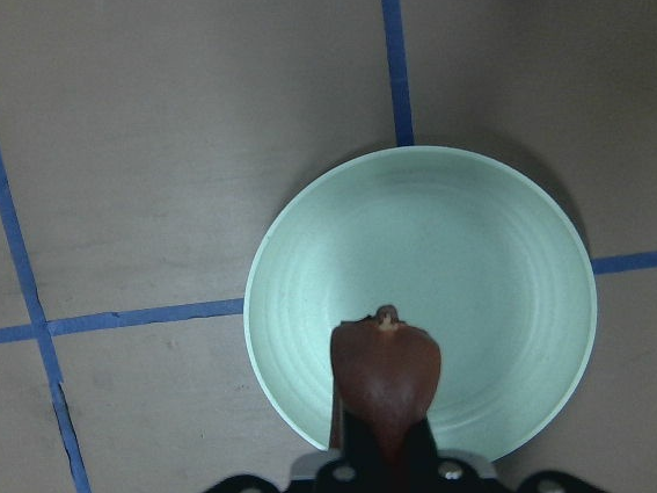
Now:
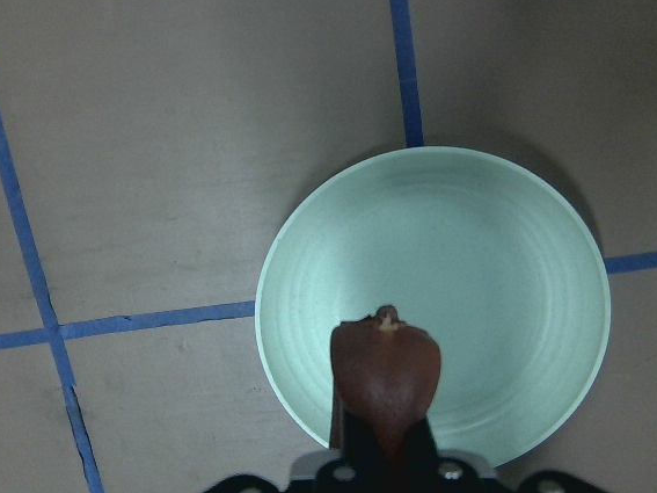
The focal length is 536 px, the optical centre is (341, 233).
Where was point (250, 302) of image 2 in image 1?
[239, 299]
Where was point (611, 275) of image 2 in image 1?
[598, 276]
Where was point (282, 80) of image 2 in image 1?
[273, 78]
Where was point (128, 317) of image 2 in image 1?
[116, 314]
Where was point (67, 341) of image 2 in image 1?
[55, 338]
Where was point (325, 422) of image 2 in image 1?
[313, 421]
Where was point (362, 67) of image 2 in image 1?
[353, 66]
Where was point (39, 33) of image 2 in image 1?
[29, 27]
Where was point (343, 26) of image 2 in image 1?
[335, 24]
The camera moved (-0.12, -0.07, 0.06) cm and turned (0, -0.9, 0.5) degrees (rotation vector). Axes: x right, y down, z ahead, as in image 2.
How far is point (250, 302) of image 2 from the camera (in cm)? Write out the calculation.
Match in image 1: (239, 299)
Lens distortion: small
Without the rotation = (239, 299) rotated by (0, 0.9, -0.5) degrees = (248, 300)
Disparity in x = 248 - 250 = -2 px, too small to triangulate
Estimated depth: about 32.7 cm
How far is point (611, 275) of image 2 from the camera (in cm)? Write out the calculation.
Match in image 1: (598, 276)
Lens distortion: small
Without the rotation = (598, 276) rotated by (0, 0.9, -0.5) degrees = (609, 274)
Disparity in x = 609 - 611 = -2 px, too small to triangulate
Estimated depth: about 31.4 cm
